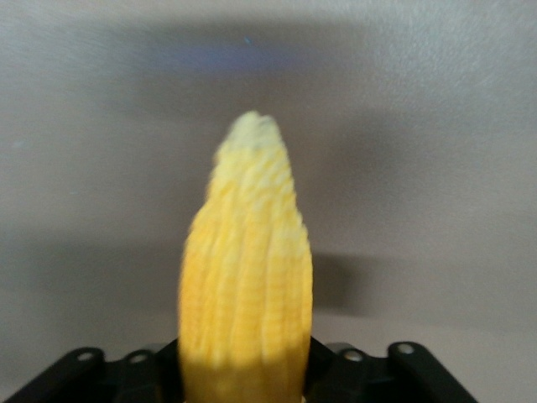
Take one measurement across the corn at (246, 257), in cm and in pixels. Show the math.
Real size ≈ 4.4 cm
Opposite edges: (183, 257), (310, 257)
Size in pixels = 310 - 183 = 127 px
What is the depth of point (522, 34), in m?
0.110
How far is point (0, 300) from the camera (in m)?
0.196
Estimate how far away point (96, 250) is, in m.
0.172
